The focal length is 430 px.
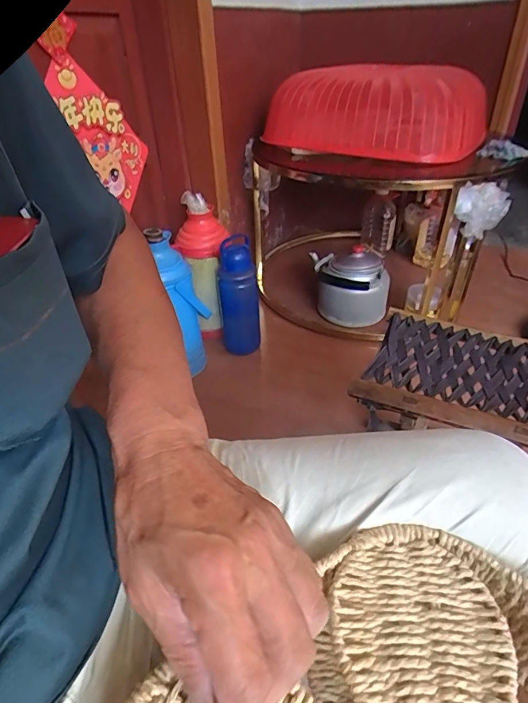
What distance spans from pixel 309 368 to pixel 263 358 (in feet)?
0.494

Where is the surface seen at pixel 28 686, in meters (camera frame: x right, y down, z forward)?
(-0.121, 0.172, 0.220)

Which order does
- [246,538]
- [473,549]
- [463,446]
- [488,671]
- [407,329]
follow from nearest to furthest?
1. [246,538]
2. [488,671]
3. [473,549]
4. [463,446]
5. [407,329]

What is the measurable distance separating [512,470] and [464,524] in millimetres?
57

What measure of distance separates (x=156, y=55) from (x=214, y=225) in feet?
1.272

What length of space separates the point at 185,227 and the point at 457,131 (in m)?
0.662

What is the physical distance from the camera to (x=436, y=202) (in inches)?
55.54

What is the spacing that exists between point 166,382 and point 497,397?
52.9cm

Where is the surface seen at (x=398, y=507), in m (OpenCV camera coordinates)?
(0.097, 0.113, 0.310)

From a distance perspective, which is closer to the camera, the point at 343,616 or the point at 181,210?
the point at 343,616

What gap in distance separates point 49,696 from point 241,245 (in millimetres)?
930

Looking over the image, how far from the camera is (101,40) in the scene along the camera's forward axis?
90.0cm

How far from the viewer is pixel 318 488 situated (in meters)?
0.331

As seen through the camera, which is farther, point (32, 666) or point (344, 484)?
point (344, 484)

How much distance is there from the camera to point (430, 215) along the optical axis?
59.24 inches

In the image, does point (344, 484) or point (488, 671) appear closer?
point (488, 671)

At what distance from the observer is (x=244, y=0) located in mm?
1129

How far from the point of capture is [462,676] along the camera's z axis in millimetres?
243

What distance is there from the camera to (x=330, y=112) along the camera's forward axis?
3.334ft

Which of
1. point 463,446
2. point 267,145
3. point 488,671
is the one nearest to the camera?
point 488,671

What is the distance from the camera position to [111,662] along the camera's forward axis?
274 millimetres

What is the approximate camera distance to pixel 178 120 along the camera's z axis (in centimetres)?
105.0

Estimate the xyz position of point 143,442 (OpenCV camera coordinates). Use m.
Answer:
(-0.070, 0.053, 0.248)
